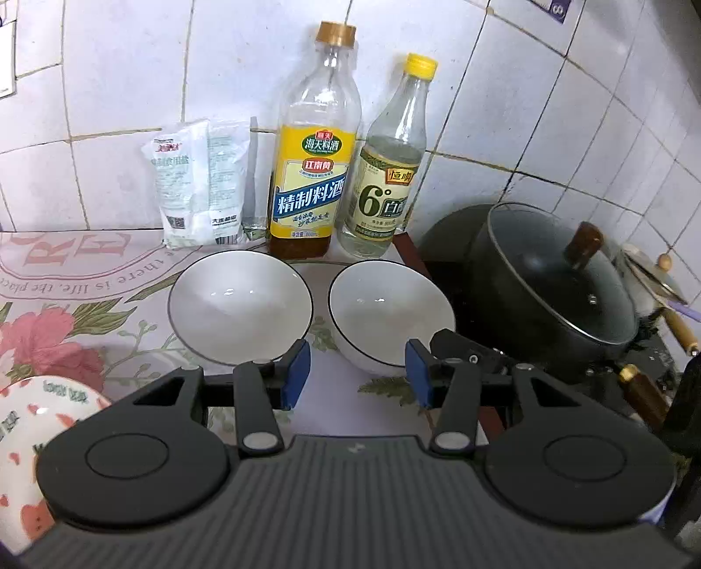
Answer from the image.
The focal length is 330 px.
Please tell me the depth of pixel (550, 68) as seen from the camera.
It's 32 centimeters away.
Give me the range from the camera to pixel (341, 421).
26 centimeters or so.
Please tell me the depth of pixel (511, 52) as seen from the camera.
It's about 30 centimeters away.
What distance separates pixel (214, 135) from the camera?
Looks like 29 centimeters.
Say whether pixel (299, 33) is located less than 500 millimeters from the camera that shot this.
yes
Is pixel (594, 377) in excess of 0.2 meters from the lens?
yes
